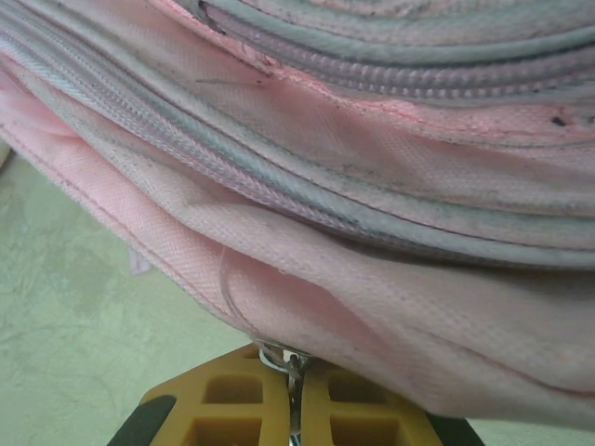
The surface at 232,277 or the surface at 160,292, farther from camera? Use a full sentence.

Of the surface at 232,277 and the surface at 160,292, the one with the larger depth is the surface at 160,292.

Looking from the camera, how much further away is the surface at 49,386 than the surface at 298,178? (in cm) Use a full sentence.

How much farther the surface at 49,386 is than the surface at 298,178 from the camera: 17.2 cm.

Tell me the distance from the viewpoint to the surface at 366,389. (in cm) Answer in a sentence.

The distance from the camera to the surface at 366,389 comes out to 6.8 cm.

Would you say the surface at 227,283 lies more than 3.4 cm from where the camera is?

yes

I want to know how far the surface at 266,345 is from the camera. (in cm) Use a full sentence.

The camera sees the surface at 266,345 at a depth of 6.7 cm.

